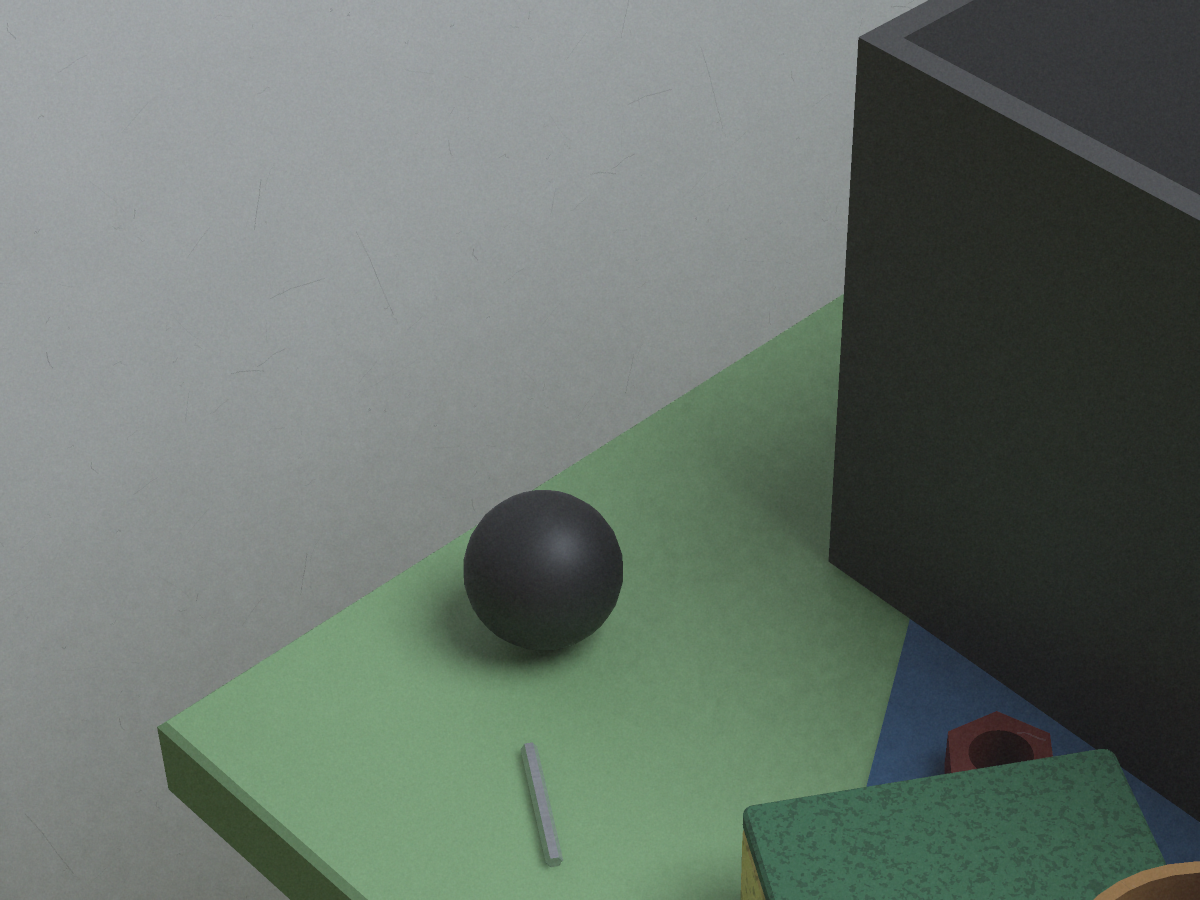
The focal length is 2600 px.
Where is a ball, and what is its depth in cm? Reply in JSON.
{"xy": [543, 570], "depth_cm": 67.4}
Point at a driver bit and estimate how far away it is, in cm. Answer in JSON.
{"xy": [541, 805], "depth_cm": 65.6}
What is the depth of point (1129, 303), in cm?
58.5
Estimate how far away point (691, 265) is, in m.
1.270
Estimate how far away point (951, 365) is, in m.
0.644
